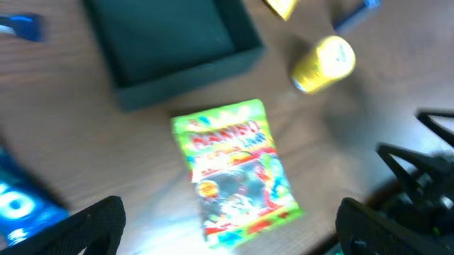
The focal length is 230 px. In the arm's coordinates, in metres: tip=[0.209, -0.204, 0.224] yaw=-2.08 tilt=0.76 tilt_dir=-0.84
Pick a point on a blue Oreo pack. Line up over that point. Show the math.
Blue Oreo pack: pixel (30, 213)
Spot straight below the gripper: (176, 193)
Gap right in the picture ≈ -0.148 m
Gap up in the picture ≈ -0.021 m
Picture right, in the arm's axes = (cos(yaw), sin(yaw)) = (cos(-2.08), sin(-2.08)) = (-0.487, -0.873)
Picture up, in the arm's axes = (-sin(yaw), cos(yaw)) = (0.873, -0.487)
Move = gap right × picture right + gap up × picture up = -0.148 × (-0.487, -0.873) + (-0.021) × (0.873, -0.487) = (0.054, 0.139) m
Goal = tip + move = (0.209, -0.204) + (0.054, 0.139) = (0.263, -0.065) m
Distance to move = √(0.054² + 0.139²) = 0.149 m
Already lined up (within 0.02 m)? 0.149 ≥ 0.02, so no
